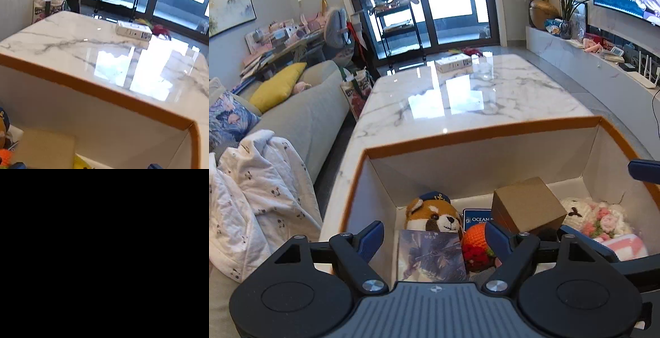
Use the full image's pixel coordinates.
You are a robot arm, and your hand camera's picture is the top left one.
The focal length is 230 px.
Question: What's the distance to the white carton at (133, 29) from the camera position?
Answer: approximately 75.1 centimetres

Question: How much farther from the camera is the surface at (115, 122) than the brown cardboard box at (47, 155)?
Answer: approximately 6.0 centimetres

Question: what depth is the surface at (11, 98) at
Answer: approximately 27.7 centimetres

Question: Of the surface at (186, 16) and the surface at (2, 24), which has the smaller depth?
Answer: the surface at (2, 24)

Question: Less than 20 centimetres from the camera: is that where the surface at (141, 85) is?
Answer: no

Question: Less than 20 centimetres between the lens and the surface at (102, 82)?
Answer: no

Question: Q: distance between the brown cardboard box at (47, 155) and the white carton at (133, 29)?
Answer: approximately 63.1 centimetres

Question: What distance is the surface at (198, 43) from the camera at?
Answer: approximately 254.4 centimetres

